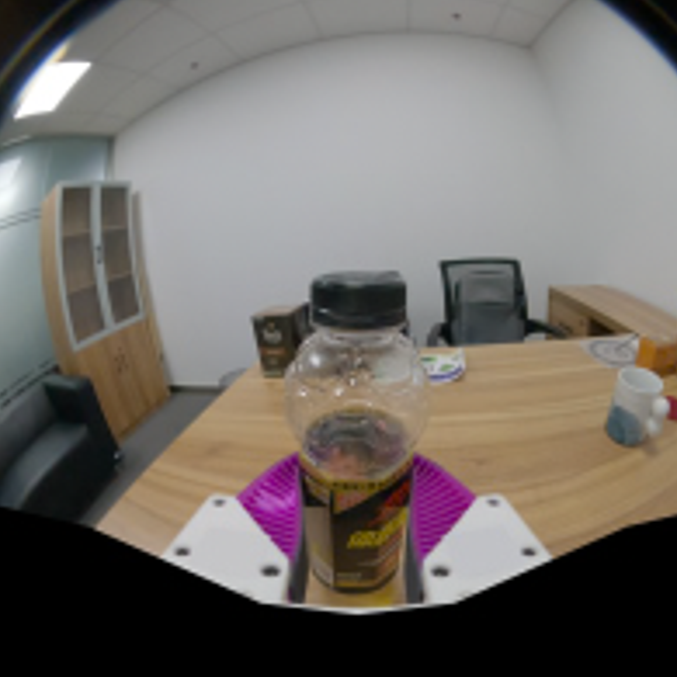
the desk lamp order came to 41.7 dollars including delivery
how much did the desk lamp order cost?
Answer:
41.7 dollars
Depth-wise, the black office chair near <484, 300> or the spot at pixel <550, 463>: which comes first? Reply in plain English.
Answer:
The nearer one is the spot at pixel <550, 463>.
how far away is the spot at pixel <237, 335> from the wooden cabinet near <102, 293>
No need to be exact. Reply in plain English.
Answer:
The distance is about 1.2 metres.
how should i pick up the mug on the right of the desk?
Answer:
grip it by the handle or around the body and keep it upright in case there's something in it.
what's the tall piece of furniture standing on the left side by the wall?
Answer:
a wooden cabinet with glass doors
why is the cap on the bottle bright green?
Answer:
it isn't green, the bottle's cap is black.
